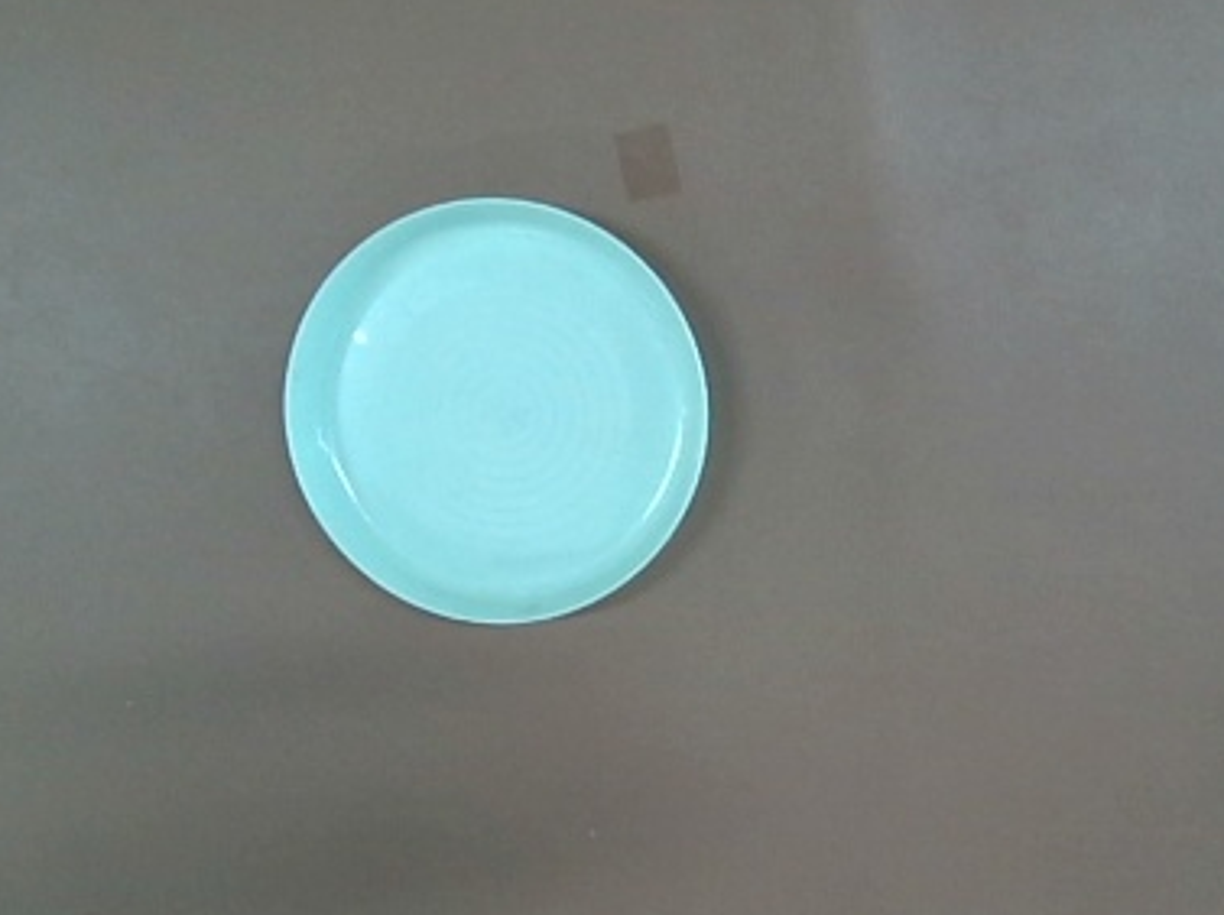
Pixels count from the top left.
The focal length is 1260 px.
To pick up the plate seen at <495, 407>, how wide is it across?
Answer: 7.3 in or so.
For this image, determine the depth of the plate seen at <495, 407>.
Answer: It's roughly 22.1 in from the lens.
